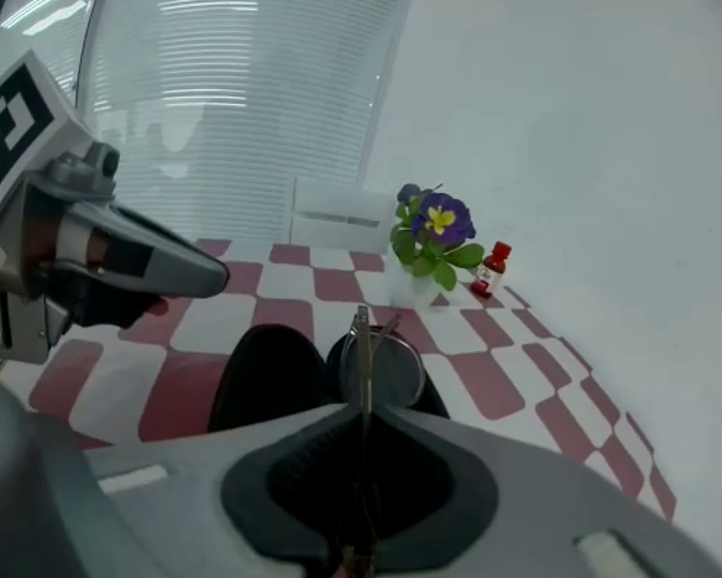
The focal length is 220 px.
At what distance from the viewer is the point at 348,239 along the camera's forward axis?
800 mm

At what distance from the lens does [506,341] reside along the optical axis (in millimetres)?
275

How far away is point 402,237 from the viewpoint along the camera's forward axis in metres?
0.232

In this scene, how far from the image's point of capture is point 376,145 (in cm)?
65.6

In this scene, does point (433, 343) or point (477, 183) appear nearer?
point (433, 343)

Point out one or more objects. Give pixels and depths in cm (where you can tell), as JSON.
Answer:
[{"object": "folded glasses", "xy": [389, 363]}, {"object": "open black case", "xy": [263, 368]}, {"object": "small red bottle", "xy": [494, 269], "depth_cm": 35.5}]

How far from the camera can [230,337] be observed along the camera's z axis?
7.40 inches

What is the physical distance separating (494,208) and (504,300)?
276 mm

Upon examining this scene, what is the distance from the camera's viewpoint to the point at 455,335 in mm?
264

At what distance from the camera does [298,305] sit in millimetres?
252

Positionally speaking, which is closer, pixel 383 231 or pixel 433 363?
pixel 433 363

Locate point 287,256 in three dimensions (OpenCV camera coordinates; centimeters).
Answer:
(-11.9, -5.2, 34.5)

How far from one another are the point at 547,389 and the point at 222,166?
3.052ft

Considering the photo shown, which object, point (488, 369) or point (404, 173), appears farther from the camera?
point (404, 173)

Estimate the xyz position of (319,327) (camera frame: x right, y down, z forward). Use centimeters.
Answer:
(-4.4, 4.0, 22.8)

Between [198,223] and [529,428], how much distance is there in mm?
955

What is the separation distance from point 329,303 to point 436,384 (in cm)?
15.0

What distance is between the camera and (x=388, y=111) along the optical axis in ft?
1.962
